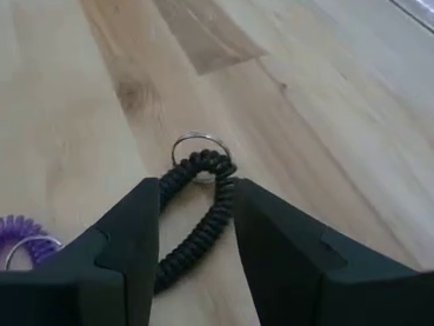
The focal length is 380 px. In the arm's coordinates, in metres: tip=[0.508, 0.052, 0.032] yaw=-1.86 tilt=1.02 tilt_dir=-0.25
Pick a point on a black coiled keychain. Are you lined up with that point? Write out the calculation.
Black coiled keychain: pixel (205, 200)
Spot straight below the gripper: (197, 239)
Error right in the image ≈ 0.005 m
Error up in the image ≈ 0.019 m
Image right, in the arm's axes = (cos(yaw), sin(yaw)) = (cos(-1.86), sin(-1.86)) = (-0.285, -0.958)
Image up, in the arm's axes = (-sin(yaw), cos(yaw)) = (0.958, -0.285)
Move = error right × image right + error up × image up = 0.005 × (-0.285, -0.958) + 0.019 × (0.958, -0.285) = (0.017, -0.010) m
New position = tip + move = (0.508, 0.052) + (0.017, -0.010) = (0.525, 0.042) m
Distance to move = √(0.017² + (-0.010)²) = 0.01972 m
Lined up (within 0.02 m)? 0.01972 < 0.02, so yes
